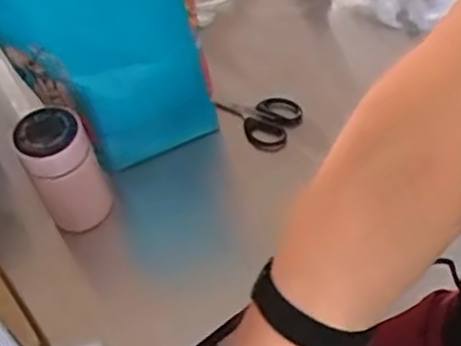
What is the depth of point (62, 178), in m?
0.664
